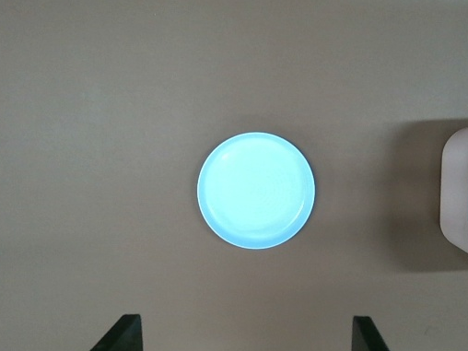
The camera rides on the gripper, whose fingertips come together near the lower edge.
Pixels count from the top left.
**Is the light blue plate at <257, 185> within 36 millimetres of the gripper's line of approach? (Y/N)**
N

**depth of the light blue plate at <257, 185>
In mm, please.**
The camera is 571 millimetres from the light blue plate at <257, 185>.

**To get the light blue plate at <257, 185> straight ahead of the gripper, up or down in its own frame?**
For pointing at the light blue plate at <257, 185>, the required vertical shift in the tool frame is up.

